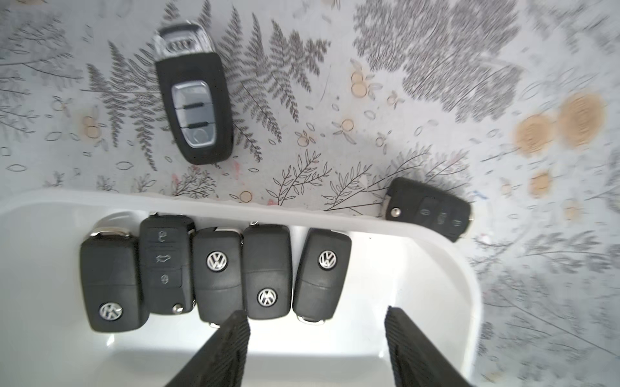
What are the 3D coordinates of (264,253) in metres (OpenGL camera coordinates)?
(-0.033, -0.037, -0.146)

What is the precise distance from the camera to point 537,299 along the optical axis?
19.0cm

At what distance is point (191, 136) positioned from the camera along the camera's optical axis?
0.135 meters

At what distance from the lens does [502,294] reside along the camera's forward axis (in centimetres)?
18.6

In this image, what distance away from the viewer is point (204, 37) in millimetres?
129

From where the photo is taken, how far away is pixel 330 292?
154 mm

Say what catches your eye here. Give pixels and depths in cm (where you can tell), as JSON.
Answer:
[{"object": "car key", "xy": [322, 274], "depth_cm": 15.1}, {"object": "black three-button flip key", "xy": [427, 209], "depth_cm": 15.2}, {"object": "storage box", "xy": [335, 218]}]

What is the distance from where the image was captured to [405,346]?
7.5cm

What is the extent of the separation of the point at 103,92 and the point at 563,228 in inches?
14.10

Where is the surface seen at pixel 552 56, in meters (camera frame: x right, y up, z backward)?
(0.175, 0.095, -0.160)

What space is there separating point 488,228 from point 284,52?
19.9 cm

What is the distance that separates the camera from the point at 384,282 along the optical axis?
175mm

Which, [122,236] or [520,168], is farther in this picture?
[520,168]

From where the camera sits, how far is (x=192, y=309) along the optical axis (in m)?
0.148

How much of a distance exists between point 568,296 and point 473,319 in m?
0.165

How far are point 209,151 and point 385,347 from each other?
198 millimetres

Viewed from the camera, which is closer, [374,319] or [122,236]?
[122,236]
